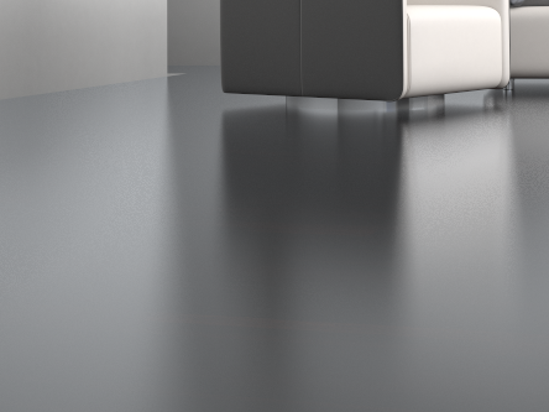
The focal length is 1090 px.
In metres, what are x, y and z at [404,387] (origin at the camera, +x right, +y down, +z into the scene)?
(0.12, 0.16, 1.06)

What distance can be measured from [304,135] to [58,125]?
892 millimetres

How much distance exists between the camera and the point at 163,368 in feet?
3.74

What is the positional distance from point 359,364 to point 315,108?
9.88 feet

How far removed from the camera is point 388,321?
4.20 ft

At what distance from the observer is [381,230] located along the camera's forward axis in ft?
5.87

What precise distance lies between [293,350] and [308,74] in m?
2.90

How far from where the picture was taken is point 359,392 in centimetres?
105

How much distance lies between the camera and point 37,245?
68.4 inches

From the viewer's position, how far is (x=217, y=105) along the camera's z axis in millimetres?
4313

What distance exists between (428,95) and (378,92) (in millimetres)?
231

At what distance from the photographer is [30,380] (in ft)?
3.66

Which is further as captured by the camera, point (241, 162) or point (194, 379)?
point (241, 162)

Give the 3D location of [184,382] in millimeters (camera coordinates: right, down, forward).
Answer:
(-83, 162, 1094)

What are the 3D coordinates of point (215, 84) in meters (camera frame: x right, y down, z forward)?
(-0.31, -0.62, 5.65)

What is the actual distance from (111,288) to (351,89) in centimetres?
253

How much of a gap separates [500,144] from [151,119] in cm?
135

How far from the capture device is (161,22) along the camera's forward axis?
6.39 m

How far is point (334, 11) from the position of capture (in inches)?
153

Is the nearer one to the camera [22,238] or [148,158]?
[22,238]

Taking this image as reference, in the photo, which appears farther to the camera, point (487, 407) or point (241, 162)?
point (241, 162)

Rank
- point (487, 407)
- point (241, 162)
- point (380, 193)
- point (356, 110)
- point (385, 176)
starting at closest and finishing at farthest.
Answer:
point (487, 407) → point (380, 193) → point (385, 176) → point (241, 162) → point (356, 110)

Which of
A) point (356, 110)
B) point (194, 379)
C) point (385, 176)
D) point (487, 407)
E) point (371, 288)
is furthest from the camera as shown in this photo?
point (356, 110)
